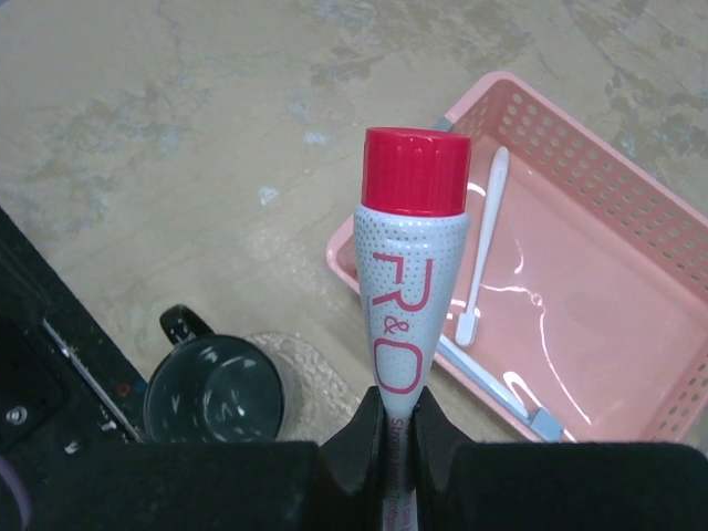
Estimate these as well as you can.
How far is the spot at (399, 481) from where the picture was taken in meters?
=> 0.118
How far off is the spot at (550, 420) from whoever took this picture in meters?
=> 0.366
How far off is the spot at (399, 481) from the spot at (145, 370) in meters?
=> 0.353
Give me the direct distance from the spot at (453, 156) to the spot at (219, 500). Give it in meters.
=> 0.093
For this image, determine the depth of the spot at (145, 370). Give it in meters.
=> 0.418
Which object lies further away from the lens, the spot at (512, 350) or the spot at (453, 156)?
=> spot at (512, 350)
